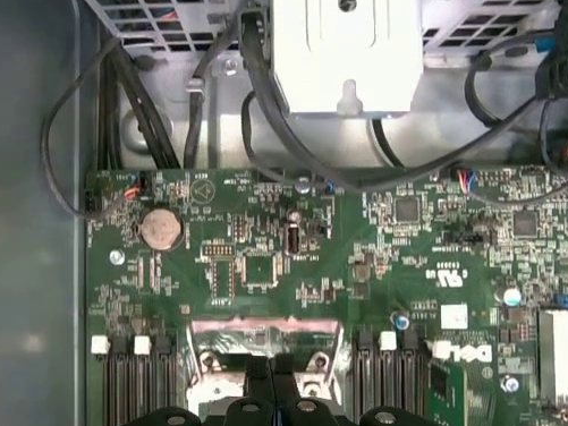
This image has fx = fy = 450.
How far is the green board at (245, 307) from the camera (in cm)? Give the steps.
Real size: about 22.4 cm
Endpoints: (86, 301), (535, 318)
Size in pixels = sqrt((535 - 86)^2 + (318 - 301)^2) = 449 px
Distance from the camera = focal length * real size / size in pixels = 450 * 22.4 / 449 = 22.4 cm
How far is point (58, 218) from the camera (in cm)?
20.5
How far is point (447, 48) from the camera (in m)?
0.232
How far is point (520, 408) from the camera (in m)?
0.218
